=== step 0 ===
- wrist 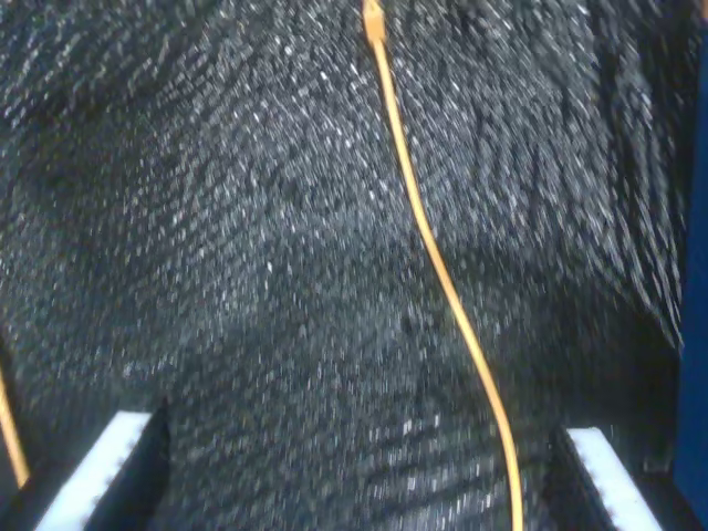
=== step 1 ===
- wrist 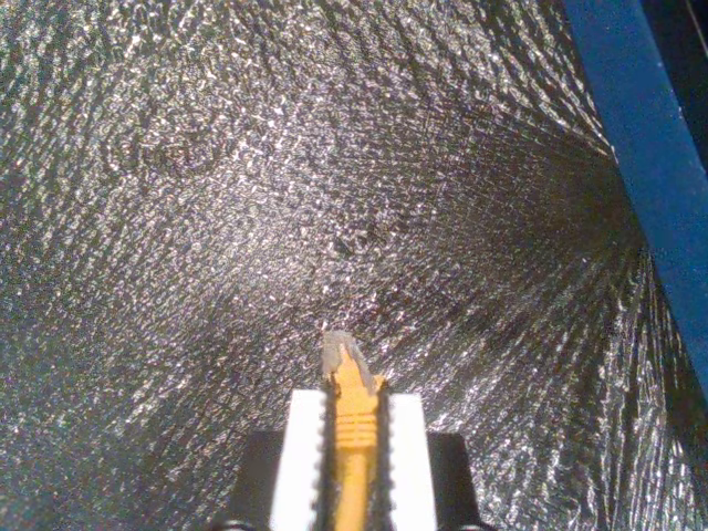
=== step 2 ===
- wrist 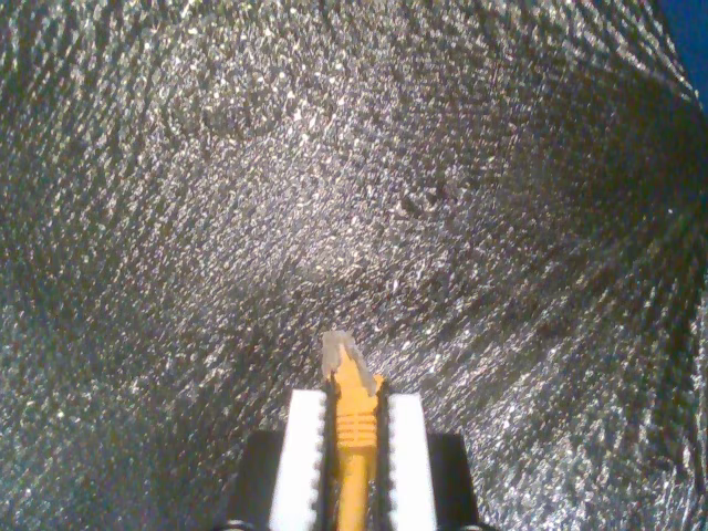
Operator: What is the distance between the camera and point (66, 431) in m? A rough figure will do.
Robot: 0.34m
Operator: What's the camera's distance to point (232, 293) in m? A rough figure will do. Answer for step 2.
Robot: 0.36m
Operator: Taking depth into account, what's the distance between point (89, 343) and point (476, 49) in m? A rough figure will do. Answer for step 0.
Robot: 0.31m
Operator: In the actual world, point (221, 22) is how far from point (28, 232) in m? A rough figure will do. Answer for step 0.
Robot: 0.18m
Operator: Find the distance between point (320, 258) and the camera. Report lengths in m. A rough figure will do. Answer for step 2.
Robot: 0.36m
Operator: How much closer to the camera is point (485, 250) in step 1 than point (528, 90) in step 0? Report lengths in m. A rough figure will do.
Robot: 0.06m
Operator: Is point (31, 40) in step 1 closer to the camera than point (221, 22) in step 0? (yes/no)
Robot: Yes
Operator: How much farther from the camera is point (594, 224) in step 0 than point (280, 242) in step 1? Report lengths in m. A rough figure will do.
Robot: 0.06m
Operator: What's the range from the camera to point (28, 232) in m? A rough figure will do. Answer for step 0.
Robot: 0.42m
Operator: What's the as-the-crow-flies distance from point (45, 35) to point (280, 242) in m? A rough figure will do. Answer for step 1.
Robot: 0.18m
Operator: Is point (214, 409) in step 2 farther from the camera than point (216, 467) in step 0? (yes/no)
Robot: No
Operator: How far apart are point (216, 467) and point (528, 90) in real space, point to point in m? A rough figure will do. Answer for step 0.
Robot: 0.31m
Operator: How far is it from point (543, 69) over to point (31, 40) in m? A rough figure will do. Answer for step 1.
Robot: 0.30m
